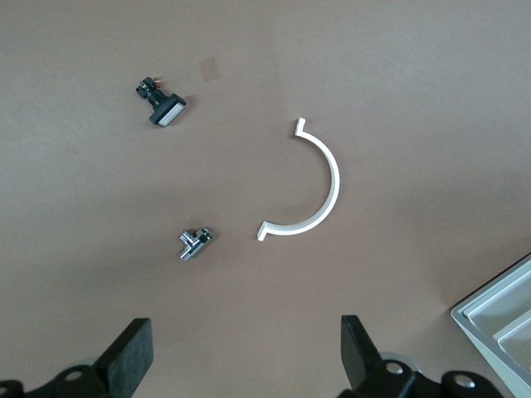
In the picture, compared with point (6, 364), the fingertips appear higher.
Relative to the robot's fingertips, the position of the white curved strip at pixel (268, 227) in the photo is higher.
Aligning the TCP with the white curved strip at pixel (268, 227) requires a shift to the right.
